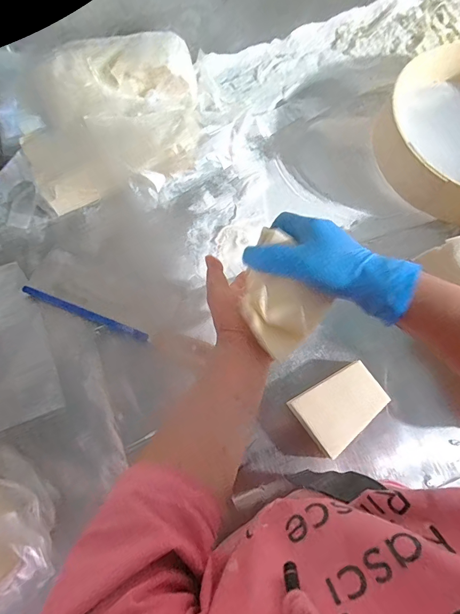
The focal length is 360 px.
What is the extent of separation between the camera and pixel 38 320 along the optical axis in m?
0.528

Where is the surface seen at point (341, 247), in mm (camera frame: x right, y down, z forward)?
(103, -55, 336)

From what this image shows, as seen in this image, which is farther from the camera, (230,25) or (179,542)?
(230,25)

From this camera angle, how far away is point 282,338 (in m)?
0.346

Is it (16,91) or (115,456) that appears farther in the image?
(16,91)

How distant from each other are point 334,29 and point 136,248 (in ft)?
1.809

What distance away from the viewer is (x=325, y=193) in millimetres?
607

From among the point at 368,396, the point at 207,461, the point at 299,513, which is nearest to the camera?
the point at 299,513

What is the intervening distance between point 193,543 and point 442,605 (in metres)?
0.150

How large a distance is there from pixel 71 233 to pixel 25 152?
0.139m

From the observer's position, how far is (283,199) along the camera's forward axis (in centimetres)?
60.0

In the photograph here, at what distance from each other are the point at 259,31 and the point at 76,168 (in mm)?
407

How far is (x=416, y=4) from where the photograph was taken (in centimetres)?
68.7

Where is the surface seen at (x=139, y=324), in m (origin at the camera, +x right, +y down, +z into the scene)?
(-0.128, 0.025, 0.515)

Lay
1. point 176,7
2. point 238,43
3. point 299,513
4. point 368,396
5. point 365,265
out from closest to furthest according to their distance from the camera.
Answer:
1. point 299,513
2. point 365,265
3. point 368,396
4. point 176,7
5. point 238,43

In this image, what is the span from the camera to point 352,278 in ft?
1.050

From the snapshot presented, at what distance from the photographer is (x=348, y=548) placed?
19.4 centimetres

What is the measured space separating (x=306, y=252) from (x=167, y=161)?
0.350 meters

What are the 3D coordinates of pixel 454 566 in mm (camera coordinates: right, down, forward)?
(101, 117, 164)

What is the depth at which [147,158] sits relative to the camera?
56.4cm

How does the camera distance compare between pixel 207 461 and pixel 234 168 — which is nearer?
pixel 207 461

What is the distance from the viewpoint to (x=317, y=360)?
0.518 metres

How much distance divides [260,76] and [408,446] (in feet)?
2.178
